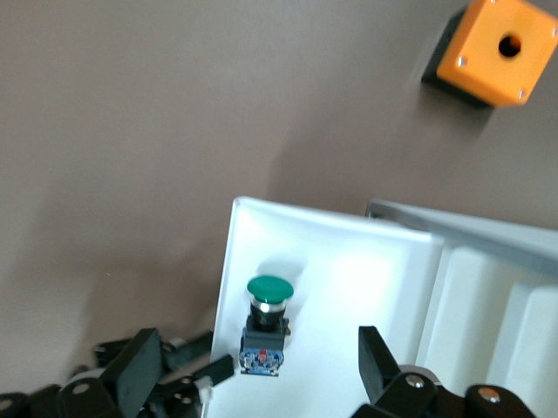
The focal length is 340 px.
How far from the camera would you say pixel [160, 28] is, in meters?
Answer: 0.327
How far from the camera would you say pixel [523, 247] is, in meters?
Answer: 0.177
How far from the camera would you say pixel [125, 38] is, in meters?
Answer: 0.327
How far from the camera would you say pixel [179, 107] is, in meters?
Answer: 0.342
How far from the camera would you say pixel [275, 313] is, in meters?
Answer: 0.269
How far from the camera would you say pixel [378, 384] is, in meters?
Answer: 0.116
